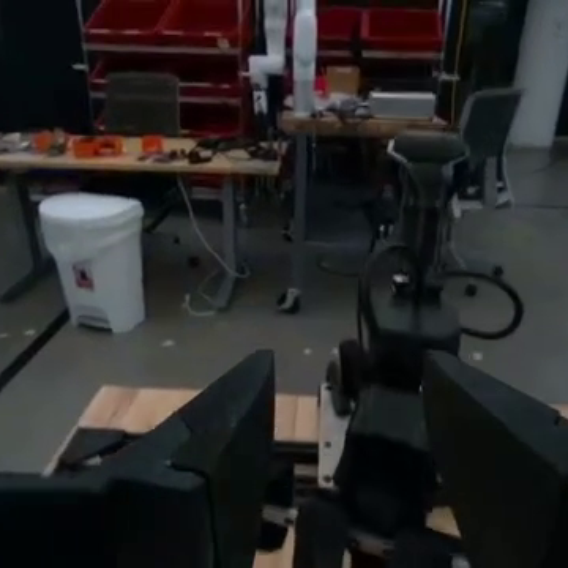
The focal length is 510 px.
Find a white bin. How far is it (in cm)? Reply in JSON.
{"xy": [90, 221], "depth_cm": 220.5}
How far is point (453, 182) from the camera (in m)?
0.476
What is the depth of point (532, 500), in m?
0.066
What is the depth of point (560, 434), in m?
0.070
